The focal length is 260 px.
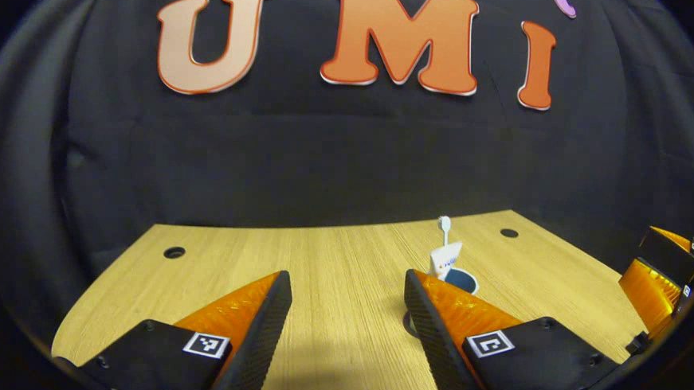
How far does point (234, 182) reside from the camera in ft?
1.53

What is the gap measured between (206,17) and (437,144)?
1.770 ft

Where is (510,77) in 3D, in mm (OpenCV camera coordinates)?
(377, -296, 435)

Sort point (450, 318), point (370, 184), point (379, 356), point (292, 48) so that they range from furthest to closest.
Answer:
point (370, 184)
point (292, 48)
point (379, 356)
point (450, 318)

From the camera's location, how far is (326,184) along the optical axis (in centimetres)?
49.8

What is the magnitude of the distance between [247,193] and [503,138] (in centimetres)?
58.7

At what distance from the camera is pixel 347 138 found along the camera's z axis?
1.501ft

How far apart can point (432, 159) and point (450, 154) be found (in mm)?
45

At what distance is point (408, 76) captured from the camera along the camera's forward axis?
41.4 cm

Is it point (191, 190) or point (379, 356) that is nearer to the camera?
point (379, 356)

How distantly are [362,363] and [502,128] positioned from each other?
0.58 metres

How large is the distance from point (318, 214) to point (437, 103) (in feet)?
1.17

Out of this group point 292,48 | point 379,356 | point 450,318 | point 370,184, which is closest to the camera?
point 450,318

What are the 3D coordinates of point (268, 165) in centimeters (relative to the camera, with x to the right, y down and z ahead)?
(-14.7, -6.1, 46.1)

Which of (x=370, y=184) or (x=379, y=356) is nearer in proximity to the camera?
(x=379, y=356)

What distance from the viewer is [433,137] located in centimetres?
48.0

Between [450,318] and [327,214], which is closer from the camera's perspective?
[450,318]

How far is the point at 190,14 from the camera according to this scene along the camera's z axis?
0.29 metres

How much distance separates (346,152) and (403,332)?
356 mm

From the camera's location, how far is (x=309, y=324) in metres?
0.28

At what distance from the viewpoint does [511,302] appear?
0.27m

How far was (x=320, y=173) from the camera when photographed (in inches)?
19.05

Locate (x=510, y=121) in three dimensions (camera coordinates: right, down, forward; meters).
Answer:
(0.385, -0.188, 0.485)
